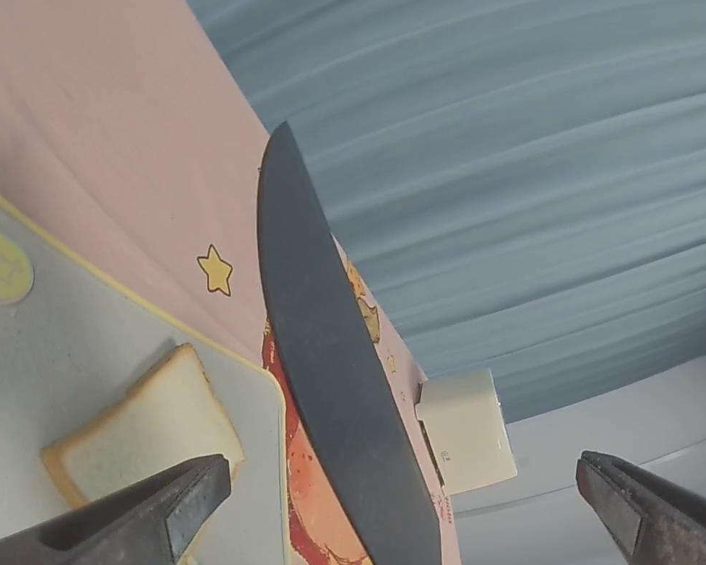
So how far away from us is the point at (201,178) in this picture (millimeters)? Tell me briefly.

The distance from the camera to the point at (201,178) is 287 mm.

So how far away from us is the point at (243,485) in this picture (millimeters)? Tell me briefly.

The distance from the camera to the point at (243,485) is 218 mm.

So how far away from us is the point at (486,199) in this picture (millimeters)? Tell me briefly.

The distance from the camera to the point at (486,199) is 1084 mm.

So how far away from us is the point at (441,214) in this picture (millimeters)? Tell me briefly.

The distance from the camera to the point at (441,214) is 1123 mm.

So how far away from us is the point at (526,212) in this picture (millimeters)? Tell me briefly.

The distance from the camera to the point at (526,212) is 1123 mm.

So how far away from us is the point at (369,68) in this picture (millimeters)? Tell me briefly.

The distance from the camera to the point at (369,68) is 797 mm.

